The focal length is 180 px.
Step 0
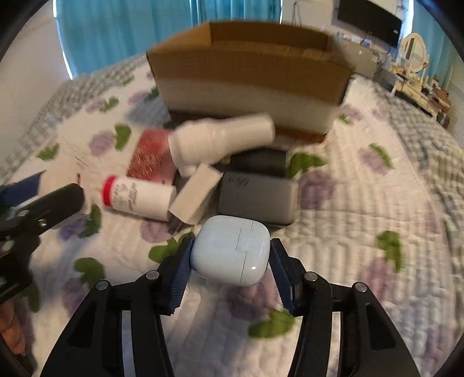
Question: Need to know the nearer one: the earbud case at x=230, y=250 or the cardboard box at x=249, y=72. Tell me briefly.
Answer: I'd say the earbud case.

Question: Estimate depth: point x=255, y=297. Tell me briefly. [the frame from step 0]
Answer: 122 mm, roughly.

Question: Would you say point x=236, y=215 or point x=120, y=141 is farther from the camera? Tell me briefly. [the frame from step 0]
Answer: That would be point x=120, y=141.

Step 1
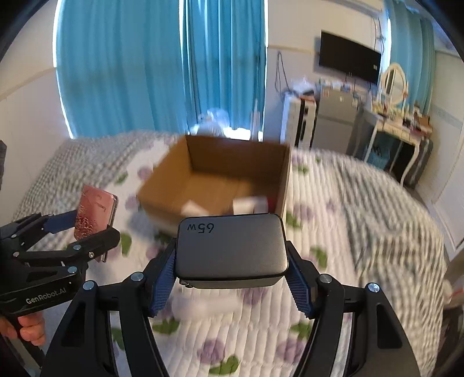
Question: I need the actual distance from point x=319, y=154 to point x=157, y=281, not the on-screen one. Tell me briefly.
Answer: Just about 501 mm.

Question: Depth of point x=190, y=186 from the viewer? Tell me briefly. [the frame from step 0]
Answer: I'd say 151 mm.

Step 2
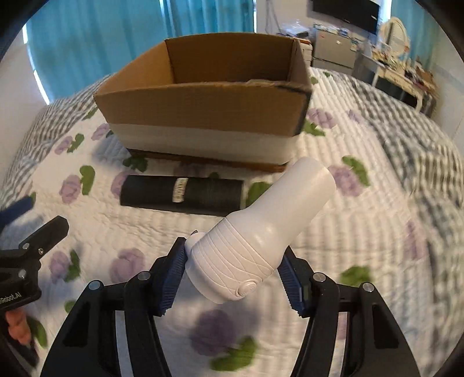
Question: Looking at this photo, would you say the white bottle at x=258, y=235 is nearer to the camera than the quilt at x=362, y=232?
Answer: yes

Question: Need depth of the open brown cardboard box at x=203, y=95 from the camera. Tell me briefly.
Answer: Roughly 120 mm.

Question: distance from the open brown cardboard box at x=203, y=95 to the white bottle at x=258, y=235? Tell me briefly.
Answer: That's roughly 106 mm.

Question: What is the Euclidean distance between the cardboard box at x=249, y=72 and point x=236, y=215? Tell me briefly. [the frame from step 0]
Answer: That's roughly 131 mm.

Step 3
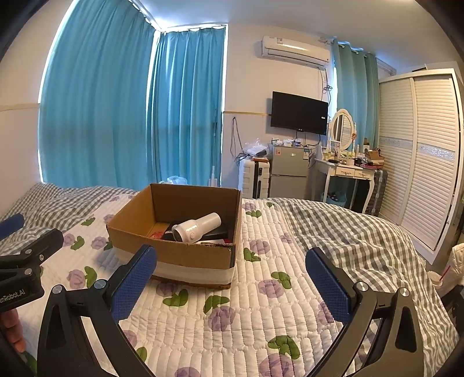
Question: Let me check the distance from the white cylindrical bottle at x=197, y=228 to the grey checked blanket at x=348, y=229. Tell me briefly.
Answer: Just about 337 mm.

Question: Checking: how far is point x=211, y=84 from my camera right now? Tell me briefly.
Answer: Estimated at 1859 mm.

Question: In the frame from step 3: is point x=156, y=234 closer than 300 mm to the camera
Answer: no

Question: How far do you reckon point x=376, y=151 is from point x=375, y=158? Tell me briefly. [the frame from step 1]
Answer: It comes to 151 mm.

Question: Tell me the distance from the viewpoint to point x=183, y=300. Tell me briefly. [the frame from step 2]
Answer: Its depth is about 139 mm.

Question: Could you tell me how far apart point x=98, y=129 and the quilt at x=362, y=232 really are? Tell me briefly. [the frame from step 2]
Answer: Best guess: 407 mm.

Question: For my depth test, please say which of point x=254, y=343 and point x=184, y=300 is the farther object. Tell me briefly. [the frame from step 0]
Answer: point x=184, y=300

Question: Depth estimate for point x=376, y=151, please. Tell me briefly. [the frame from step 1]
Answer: It's about 1418 mm away.

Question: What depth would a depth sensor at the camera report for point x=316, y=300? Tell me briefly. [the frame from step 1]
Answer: Estimated at 64 mm.

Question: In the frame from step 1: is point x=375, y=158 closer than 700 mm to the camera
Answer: no

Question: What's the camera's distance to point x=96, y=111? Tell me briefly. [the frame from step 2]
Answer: Its depth is about 262 mm.

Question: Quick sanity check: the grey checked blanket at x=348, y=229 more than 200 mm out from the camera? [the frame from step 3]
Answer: yes

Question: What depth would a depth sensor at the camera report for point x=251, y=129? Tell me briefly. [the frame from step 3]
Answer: Around 1965 mm.

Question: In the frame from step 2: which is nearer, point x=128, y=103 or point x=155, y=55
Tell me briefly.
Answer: Point x=128, y=103 is in front.

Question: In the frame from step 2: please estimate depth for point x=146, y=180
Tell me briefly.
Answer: Its depth is about 187 mm.

